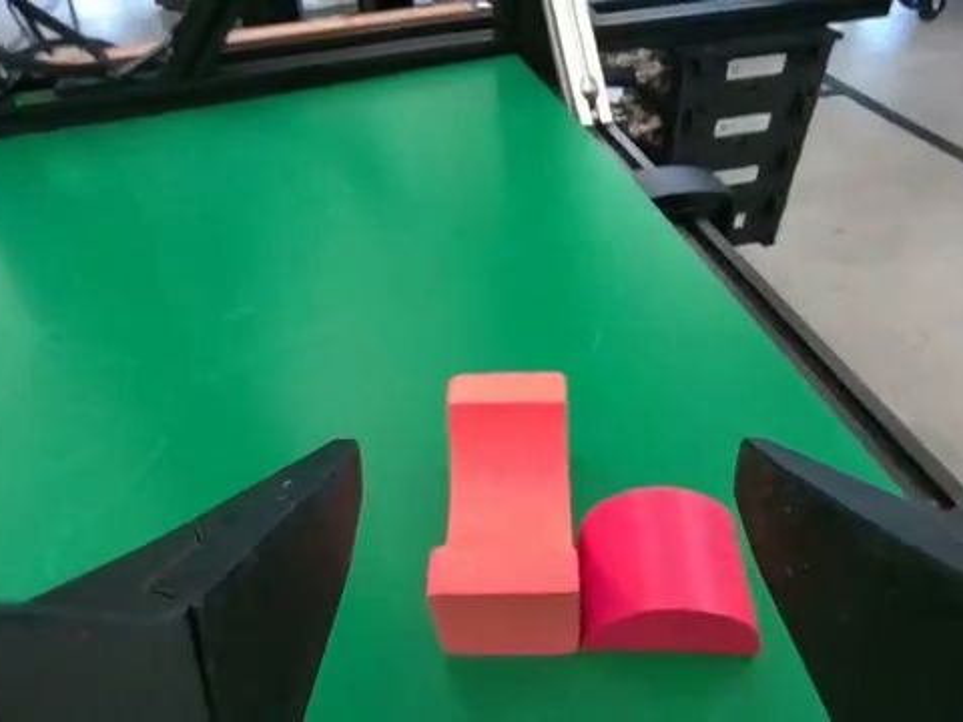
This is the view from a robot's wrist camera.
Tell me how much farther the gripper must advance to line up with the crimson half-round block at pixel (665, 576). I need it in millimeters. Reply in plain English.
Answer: In the pointing direction, the distance still to close between the jaws and the crimson half-round block at pixel (665, 576) is 14 millimeters.
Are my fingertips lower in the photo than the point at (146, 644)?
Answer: No.
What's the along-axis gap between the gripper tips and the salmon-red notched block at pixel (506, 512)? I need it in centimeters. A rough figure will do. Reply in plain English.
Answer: The fingertips would draw level with the salmon-red notched block at pixel (506, 512) after a forward move of 3 centimeters.
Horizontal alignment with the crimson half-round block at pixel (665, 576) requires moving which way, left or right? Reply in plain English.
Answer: The lateral correction needed for the crimson half-round block at pixel (665, 576) is to the right.
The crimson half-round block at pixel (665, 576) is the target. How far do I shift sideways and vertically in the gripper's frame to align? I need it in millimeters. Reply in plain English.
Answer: Aligning the claw with the crimson half-round block at pixel (665, 576) in the tool frame takes 26 millimeters to the right and 30 millimeters down.
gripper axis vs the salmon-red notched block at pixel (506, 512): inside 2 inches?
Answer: Yes.
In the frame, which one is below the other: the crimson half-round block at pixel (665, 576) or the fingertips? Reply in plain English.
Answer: The crimson half-round block at pixel (665, 576) appears below the fingertips in the frame.
